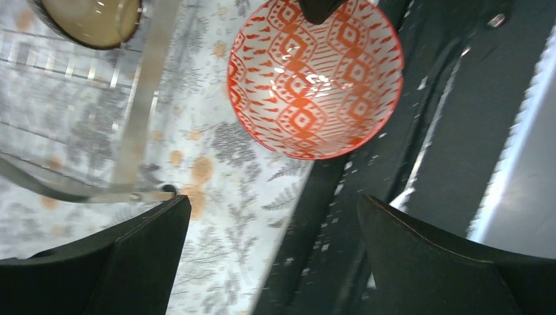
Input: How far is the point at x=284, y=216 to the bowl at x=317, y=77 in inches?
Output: About 5.7 inches.
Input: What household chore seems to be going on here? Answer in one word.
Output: Dishwashing
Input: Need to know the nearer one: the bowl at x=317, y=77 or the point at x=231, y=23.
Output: The bowl at x=317, y=77.
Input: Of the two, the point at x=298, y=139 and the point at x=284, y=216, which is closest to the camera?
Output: The point at x=298, y=139.
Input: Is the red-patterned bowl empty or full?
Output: The red-patterned bowl is empty.
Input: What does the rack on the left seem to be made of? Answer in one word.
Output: Metal
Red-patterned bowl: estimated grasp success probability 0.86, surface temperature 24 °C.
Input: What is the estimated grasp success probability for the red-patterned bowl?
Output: The estimated grasp success probability for the red-patterned bowl is 0.86.
